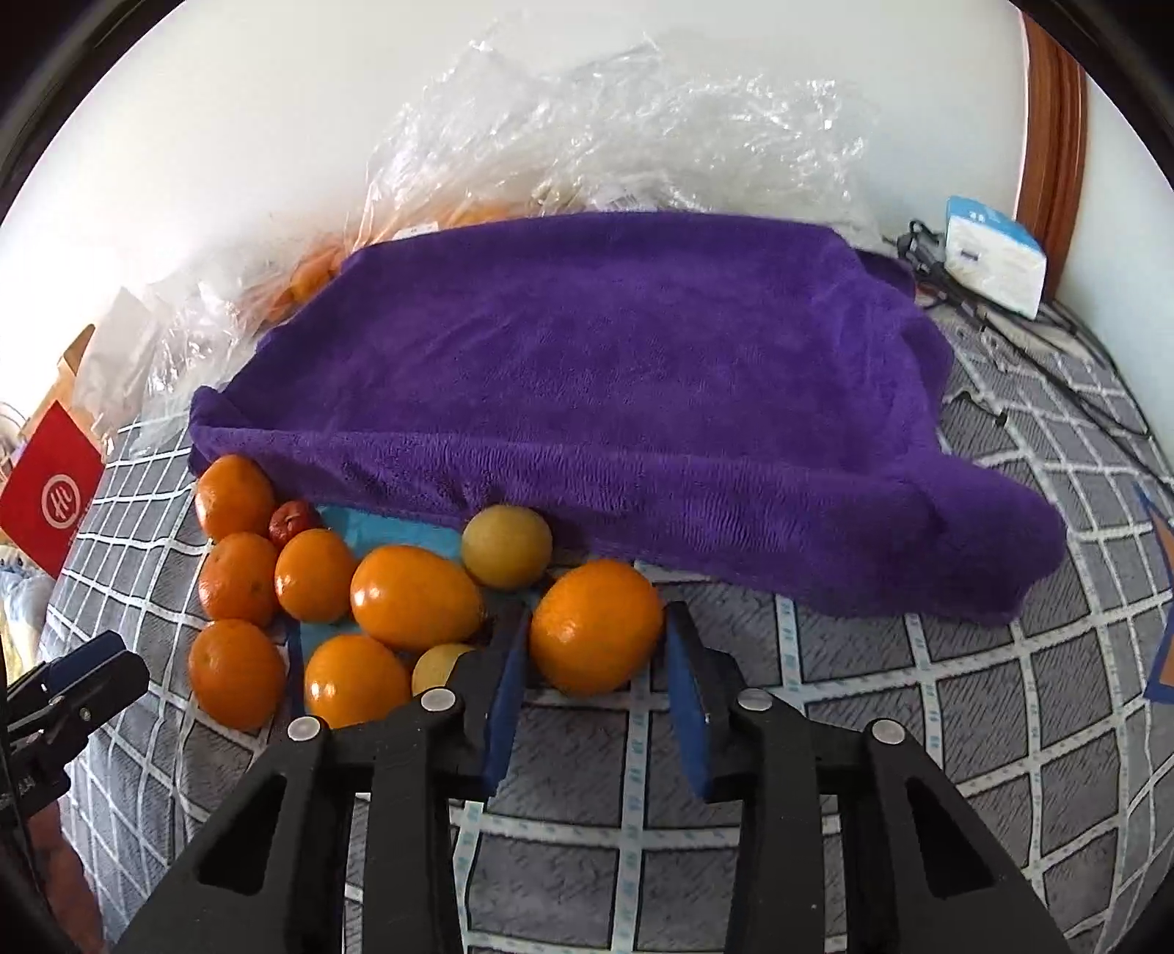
> If you average the pixel positions of the small red fruit at column 291, row 520 and the yellowish fruit at column 506, row 547, is the result to the left or right of the small red fruit at column 291, row 520?
Right.
> Would pulling the yellowish fruit at column 506, row 547 toward the small red fruit at column 291, row 520 mean dragging it to the left in the image?
Yes.
